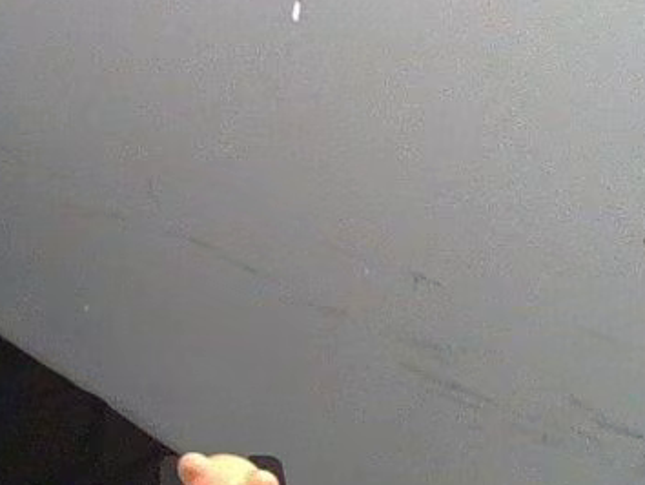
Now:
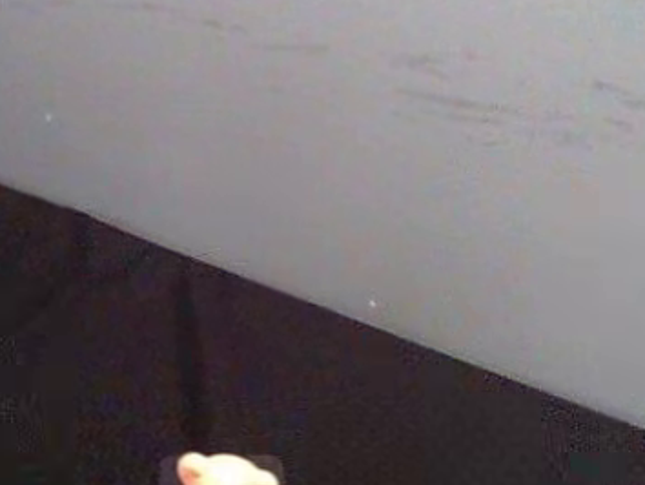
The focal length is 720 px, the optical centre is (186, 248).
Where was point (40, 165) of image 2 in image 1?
[72, 347]
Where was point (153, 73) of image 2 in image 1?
[191, 297]
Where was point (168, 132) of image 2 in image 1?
[194, 348]
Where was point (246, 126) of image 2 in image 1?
[266, 361]
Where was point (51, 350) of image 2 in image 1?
out of view
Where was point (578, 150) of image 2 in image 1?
[554, 452]
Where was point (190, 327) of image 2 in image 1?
out of view
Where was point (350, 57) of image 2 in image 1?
[365, 327]
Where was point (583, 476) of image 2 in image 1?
out of view
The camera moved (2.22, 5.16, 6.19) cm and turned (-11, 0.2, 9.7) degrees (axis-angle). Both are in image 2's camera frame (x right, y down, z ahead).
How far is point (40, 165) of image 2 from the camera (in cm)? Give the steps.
Match in image 1: (72, 347)
Lens distortion: small
Without the rotation = (72, 347) rotated by (11, -0.2, -9.7) degrees = (77, 227)
Shift in y = 227 − 165 = 62 px
Pixels from centre = 227 − 248 = -21 px
Depth = (focal length × move down − pixels from centre × move ahead) ÷ shift = (720 × 5.16 − (-21) × 6.19) ÷ 62 = (3715.2 − (-129.99)) ÷ 62 = 3845.19 ÷ 62 = 62.0 cm
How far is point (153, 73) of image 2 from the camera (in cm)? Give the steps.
Match in image 1: (191, 297)
Lens distortion: small
Without the rotation = (191, 297) rotated by (11, -0.2, -9.7) degrees = (185, 158)
Shift in y = 158 − 73 = 85 px
Pixels from centre = 158 − 248 = -90 px
Depth = (focal length × move down − pixels from centre × move ahead) ÷ shift = (720 × 5.16 − (-90) × 6.19) ÷ 85 = (3715.2 − (-557.1)) ÷ 85 = 4272.3 ÷ 85 = 50.3 cm
